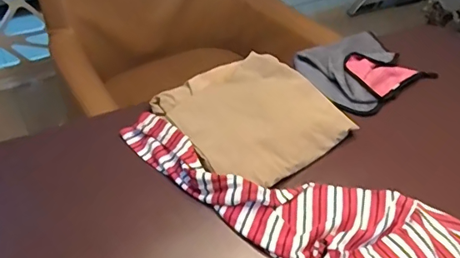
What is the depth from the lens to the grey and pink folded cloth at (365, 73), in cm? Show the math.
Edges: (293, 62), (437, 76)
Actual size across the line of sight ~ 27.4 cm
Size in pixels = sqrt((437 - 293)**2 + (76 - 62)**2) = 145 px
Focal length ~ 480 px
Distance from the camera = focal length * actual size / size in pixels = 480 * 27.4 / 145 = 90.7 cm
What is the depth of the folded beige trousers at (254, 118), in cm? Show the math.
Edges: (150, 101), (357, 128)
Actual size across the line of sight ~ 33.5 cm
Size in pixels = sqrt((357 - 150)**2 + (128 - 101)**2) = 209 px
Distance from the camera = focal length * actual size / size in pixels = 480 * 33.5 / 209 = 76.9 cm
